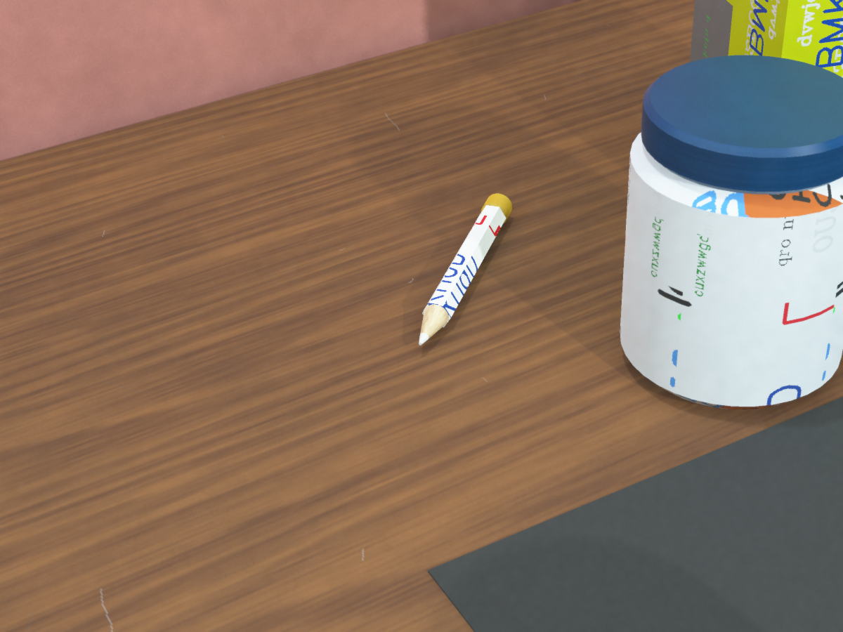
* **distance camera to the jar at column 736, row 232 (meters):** 0.40
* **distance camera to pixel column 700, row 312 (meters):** 0.42
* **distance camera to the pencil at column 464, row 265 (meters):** 0.50
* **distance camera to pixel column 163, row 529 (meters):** 0.41
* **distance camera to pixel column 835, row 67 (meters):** 0.48
